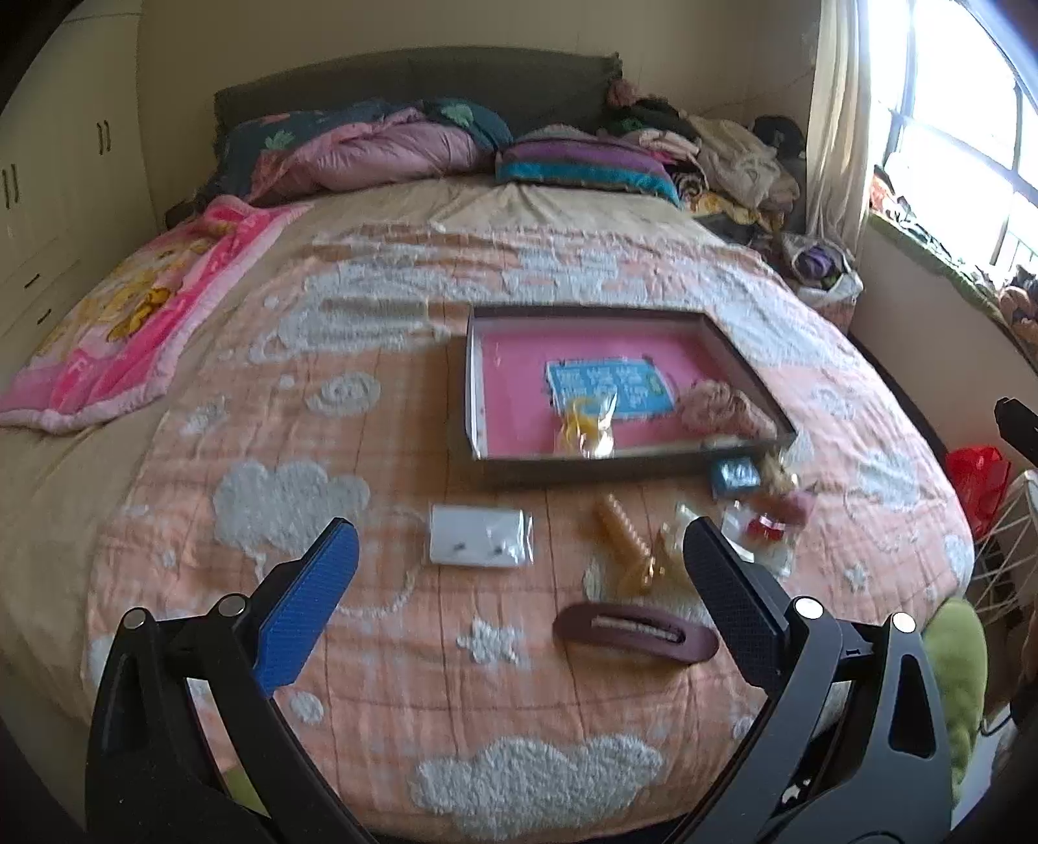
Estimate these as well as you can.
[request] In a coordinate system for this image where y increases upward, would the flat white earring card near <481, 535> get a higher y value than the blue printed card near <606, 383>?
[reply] No.
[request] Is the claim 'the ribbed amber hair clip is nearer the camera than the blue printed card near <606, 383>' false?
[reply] No.
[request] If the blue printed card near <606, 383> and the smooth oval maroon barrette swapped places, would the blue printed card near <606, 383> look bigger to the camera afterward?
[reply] Yes.
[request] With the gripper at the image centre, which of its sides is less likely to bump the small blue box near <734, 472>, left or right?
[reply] Left.
